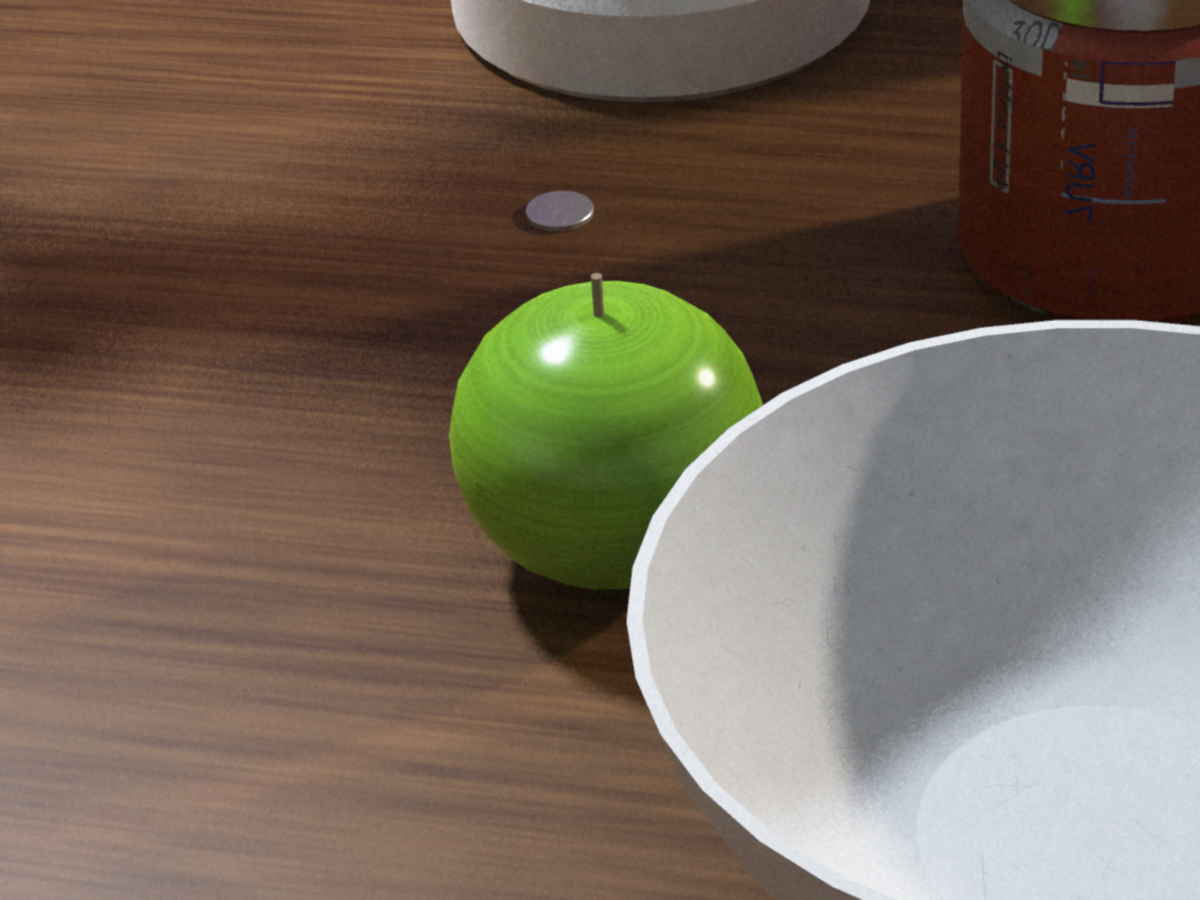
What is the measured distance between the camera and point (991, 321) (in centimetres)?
73.7

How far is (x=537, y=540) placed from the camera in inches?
24.62

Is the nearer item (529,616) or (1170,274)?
(529,616)

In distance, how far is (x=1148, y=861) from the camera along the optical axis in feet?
1.87

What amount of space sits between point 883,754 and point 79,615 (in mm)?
196

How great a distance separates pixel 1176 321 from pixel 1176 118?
6.6 cm

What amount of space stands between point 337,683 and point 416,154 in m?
0.24

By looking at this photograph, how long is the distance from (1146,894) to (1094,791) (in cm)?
3.1

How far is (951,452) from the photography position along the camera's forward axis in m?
0.62

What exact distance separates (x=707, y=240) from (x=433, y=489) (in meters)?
0.13

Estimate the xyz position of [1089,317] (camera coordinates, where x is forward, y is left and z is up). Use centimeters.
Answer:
(72.4, -12.7, 3.4)

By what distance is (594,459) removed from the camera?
24.13 inches

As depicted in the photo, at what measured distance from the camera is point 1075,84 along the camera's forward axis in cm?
68.7

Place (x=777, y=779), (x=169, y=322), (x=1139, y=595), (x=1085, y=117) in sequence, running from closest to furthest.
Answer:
1. (x=777, y=779)
2. (x=1139, y=595)
3. (x=1085, y=117)
4. (x=169, y=322)

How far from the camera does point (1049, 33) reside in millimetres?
686

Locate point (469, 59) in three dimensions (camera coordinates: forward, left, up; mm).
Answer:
(870, 41, 122)

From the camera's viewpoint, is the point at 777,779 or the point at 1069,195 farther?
the point at 1069,195

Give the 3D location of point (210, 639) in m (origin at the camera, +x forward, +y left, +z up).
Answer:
(0.650, 0.091, -0.044)

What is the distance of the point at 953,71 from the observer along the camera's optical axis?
847mm

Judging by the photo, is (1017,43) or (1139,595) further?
(1017,43)

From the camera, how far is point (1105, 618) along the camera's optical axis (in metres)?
0.62

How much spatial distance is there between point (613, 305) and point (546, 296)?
20mm

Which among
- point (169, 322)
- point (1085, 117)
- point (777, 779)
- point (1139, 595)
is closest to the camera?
point (777, 779)
